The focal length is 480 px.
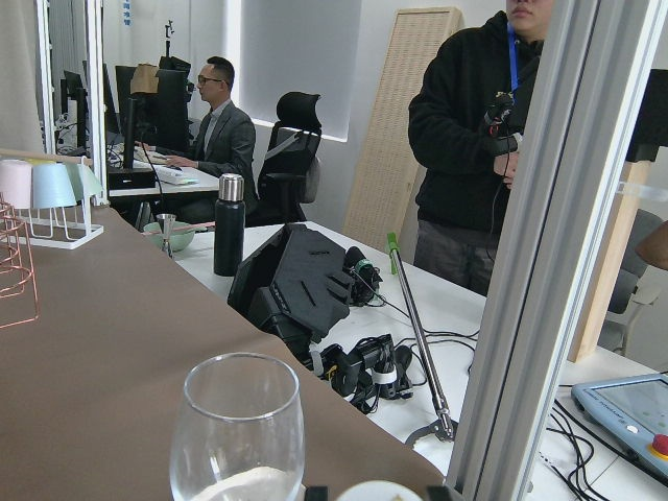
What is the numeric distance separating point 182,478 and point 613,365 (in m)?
0.945

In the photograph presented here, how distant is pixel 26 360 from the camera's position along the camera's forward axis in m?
0.600

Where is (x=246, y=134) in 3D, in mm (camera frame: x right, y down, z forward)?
(-490, -636, 2674)

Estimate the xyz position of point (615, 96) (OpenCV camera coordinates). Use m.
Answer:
(0.175, -0.095, 0.300)

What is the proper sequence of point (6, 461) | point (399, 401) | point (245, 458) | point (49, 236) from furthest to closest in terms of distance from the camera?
point (49, 236)
point (399, 401)
point (6, 461)
point (245, 458)

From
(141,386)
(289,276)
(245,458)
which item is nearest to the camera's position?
(245,458)

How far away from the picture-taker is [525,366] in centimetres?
37.1

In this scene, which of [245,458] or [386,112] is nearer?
[245,458]

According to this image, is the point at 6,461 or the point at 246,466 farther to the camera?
the point at 6,461

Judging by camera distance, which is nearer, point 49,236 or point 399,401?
point 399,401

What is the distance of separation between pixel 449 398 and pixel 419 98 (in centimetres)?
83.4

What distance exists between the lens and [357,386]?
734mm

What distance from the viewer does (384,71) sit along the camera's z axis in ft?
8.961

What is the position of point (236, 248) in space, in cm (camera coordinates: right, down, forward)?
(-24.1, 0.0, 117.5)

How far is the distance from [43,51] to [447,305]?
153.0 cm

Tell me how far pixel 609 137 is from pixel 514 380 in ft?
0.628

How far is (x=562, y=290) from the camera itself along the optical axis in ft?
1.118

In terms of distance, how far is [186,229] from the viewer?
1310 mm

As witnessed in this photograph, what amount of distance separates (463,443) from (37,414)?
440mm

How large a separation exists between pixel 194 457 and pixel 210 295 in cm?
59.4

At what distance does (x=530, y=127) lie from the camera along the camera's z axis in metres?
0.343

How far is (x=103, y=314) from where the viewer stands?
0.732 m

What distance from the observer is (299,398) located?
0.265 meters
